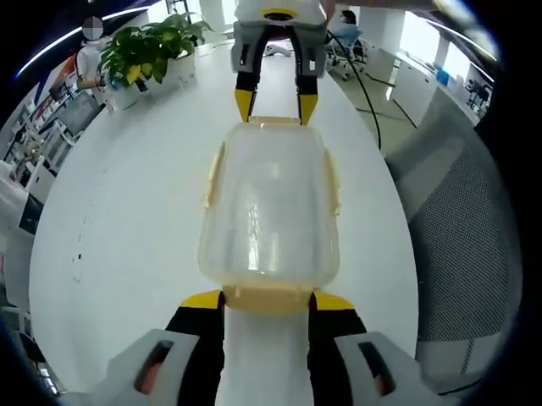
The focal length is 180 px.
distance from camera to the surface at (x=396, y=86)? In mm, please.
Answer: Approximately 1863 millimeters
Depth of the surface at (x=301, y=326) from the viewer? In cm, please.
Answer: Approximately 16.4 centimeters
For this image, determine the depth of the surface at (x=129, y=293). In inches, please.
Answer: Approximately 7.0 inches
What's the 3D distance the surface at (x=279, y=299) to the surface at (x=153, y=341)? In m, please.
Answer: Approximately 0.084 meters
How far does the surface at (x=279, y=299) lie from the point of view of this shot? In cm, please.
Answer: Approximately 11.0 centimeters
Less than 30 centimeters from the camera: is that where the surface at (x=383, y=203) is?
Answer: Yes
